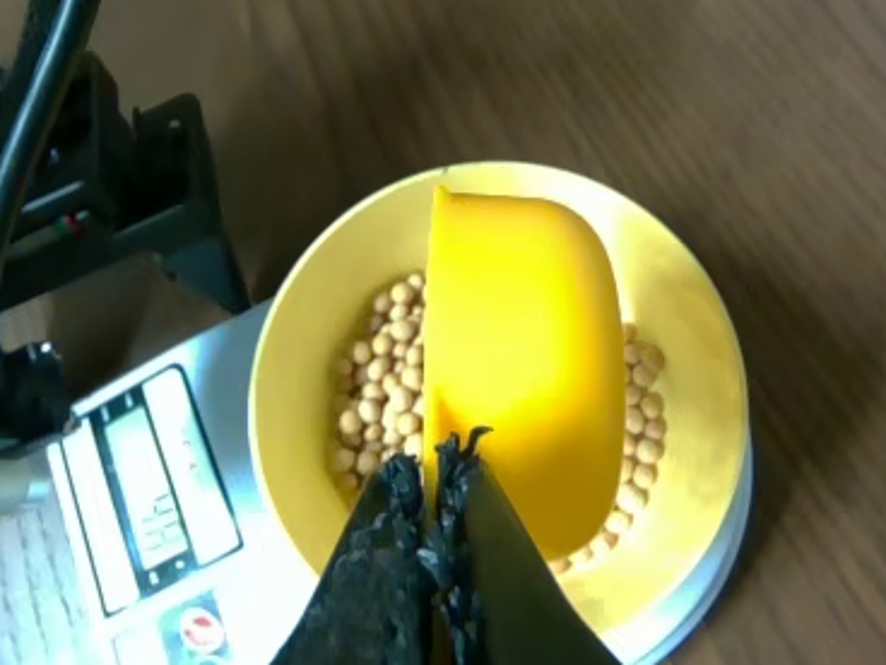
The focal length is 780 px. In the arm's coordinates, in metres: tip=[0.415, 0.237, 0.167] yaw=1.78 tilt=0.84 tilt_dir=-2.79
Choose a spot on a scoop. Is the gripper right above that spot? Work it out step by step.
Scoop: at (521, 326)
Going straight down, the gripper lands at: (488, 566)
Offset right in the image ≈ 0.015 m
Offset up in the image ≈ 0.028 m
Image right, in the arm's axes = (cos(yaw), sin(yaw)) = (cos(1.78), sin(1.78)) = (-0.208, 0.978)
Image up, in the arm's axes = (-sin(yaw), cos(yaw)) = (-0.978, -0.208)
Move = offset right × image right + offset up × image up = 0.015 × (-0.208, 0.978) + 0.028 × (-0.978, -0.208) = (-0.031, 0.009) m
Goal = tip + move = (0.415, 0.237) + (-0.031, 0.009) = (0.384, 0.246) m
Length of the move = √((-0.031)² + 0.009²) = 0.032 m
Lined up (within 0.02 m)? 0.032 ≥ 0.02, so no
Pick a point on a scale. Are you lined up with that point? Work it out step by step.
Scale: at (196, 574)
Going straight down, the gripper lands at: (488, 566)
Offset right in the image ≈ -0.093 m
Offset up in the image ≈ -0.004 m
Image right, in the arm's axes = (cos(yaw), sin(yaw)) = (cos(1.78), sin(1.78)) = (-0.208, 0.978)
Image up, in the arm's axes = (-sin(yaw), cos(yaw)) = (-0.978, -0.208)
Move = offset right × image right + offset up × image up = -0.093 × (-0.208, 0.978) + (-0.004) × (-0.978, -0.208) = (0.023, -0.090) m
Goal = tip + move = (0.415, 0.237) + (0.023, -0.090) = (0.438, 0.147) m
Length of the move = √(0.023² + (-0.090)²) = 0.093 m
Lined up (within 0.02 m)? 0.093 ≥ 0.02, so no
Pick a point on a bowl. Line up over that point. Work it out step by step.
Bowl: at (367, 251)
Going straight down, the gripper lands at: (488, 566)
Offset right in the image ≈ -0.027 m
Offset up in the image ≈ 0.080 m
Image right, in the arm's axes = (cos(yaw), sin(yaw)) = (cos(1.78), sin(1.78)) = (-0.208, 0.978)
Image up, in the arm's axes = (-sin(yaw), cos(yaw)) = (-0.978, -0.208)
Move = offset right × image right + offset up × image up = -0.027 × (-0.208, 0.978) + 0.080 × (-0.978, -0.208) = (-0.073, -0.043) m
Goal = tip + move = (0.415, 0.237) + (-0.073, -0.043) = (0.342, 0.194) m
Length of the move = √((-0.073)² + (-0.043)²) = 0.085 m
Lined up to begin with (within 0.02 m)? 0.085 ≥ 0.02, so no
